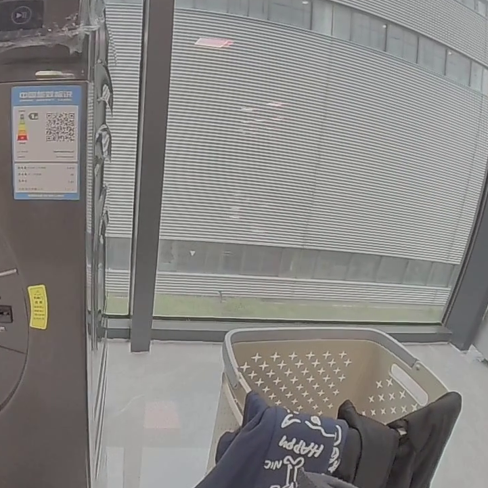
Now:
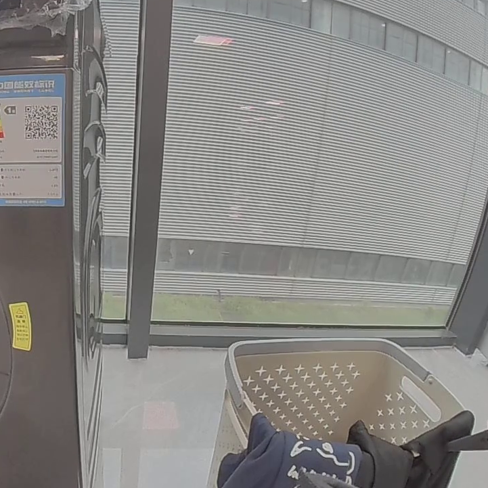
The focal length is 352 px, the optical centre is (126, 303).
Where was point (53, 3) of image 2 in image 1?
[72, 25]
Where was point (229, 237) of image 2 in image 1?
[228, 235]
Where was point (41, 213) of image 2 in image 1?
[59, 206]
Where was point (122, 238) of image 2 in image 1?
[125, 239]
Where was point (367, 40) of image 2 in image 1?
[361, 45]
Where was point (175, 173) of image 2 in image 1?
[177, 172]
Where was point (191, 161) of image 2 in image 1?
[192, 161]
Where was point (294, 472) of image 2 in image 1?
[284, 442]
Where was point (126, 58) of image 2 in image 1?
[129, 60]
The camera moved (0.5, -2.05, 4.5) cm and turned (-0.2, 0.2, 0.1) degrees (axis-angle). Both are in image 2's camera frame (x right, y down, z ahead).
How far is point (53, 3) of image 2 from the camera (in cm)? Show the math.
Match in image 1: (72, 25)
Lens distortion: too large to triangulate
Depth by eye ≈ 21.1 cm
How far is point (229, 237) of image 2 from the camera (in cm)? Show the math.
Match in image 1: (228, 235)
Lens distortion: small
With the camera's turn undone = (228, 235) rotated by (0.2, -0.2, -0.1) degrees = (227, 234)
Shift in y = 234 - 237 = -3 px, too small to triangulate
Depth by eye ≈ 111.6 cm
